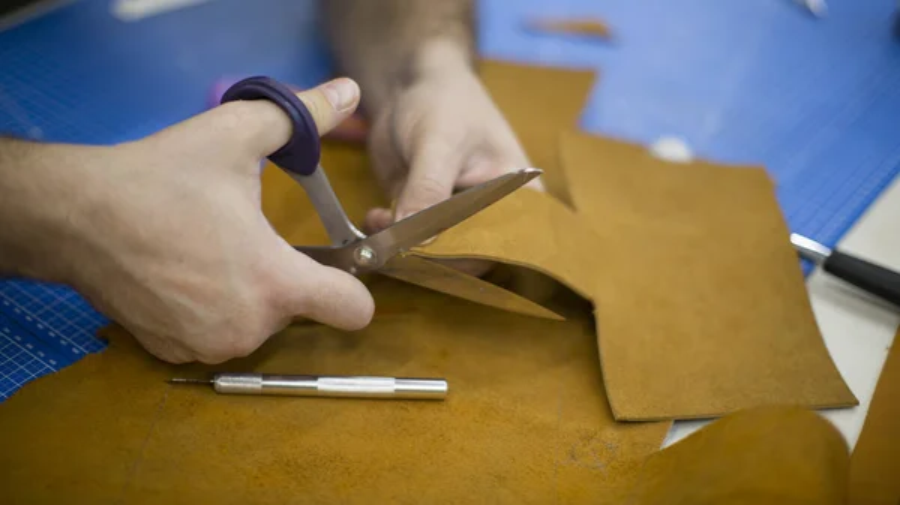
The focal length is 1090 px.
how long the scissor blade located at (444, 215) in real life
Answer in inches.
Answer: My estimate is 3.5 inches.
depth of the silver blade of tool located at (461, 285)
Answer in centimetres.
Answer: Depth: 54.3 centimetres.
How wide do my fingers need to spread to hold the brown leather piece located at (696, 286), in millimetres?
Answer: That'd be about 120 millimetres.
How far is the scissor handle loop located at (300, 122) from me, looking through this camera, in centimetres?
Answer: Roughly 50.3 centimetres from the viewpoint.
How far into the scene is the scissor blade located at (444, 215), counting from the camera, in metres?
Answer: Looks like 0.522 metres.
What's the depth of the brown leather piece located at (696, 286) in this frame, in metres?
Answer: 0.585 metres, roughly.
